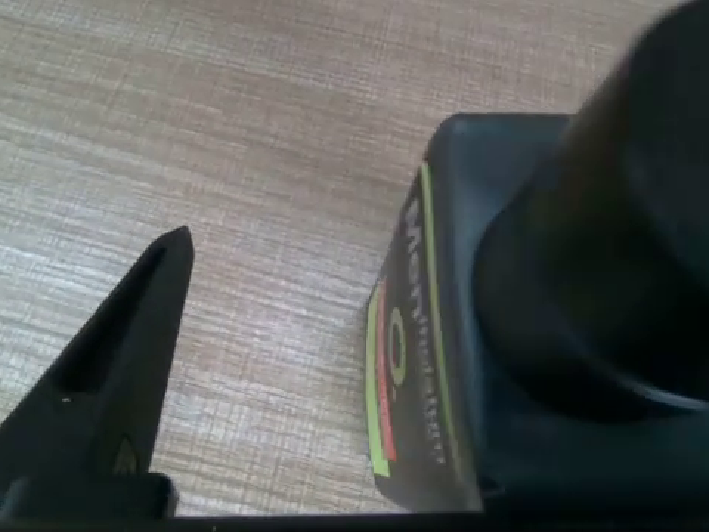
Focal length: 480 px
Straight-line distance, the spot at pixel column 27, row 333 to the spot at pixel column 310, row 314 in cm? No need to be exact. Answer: 9 cm
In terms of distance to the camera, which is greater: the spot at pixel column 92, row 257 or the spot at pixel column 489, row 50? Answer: the spot at pixel column 489, row 50
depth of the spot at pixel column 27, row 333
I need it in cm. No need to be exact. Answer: 14 cm
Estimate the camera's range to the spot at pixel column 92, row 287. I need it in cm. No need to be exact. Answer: 15 cm
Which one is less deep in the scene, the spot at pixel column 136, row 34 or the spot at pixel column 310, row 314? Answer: the spot at pixel column 310, row 314
